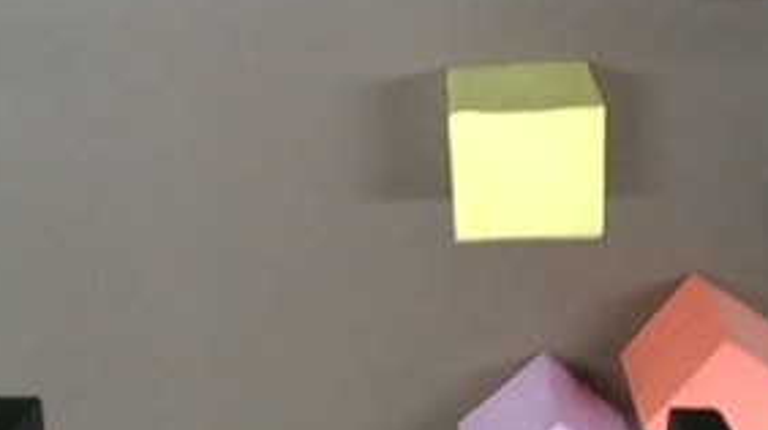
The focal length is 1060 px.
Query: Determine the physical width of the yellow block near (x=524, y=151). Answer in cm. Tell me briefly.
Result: Best guess: 6.5 cm.
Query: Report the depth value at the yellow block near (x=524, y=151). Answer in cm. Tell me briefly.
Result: 44.2 cm.
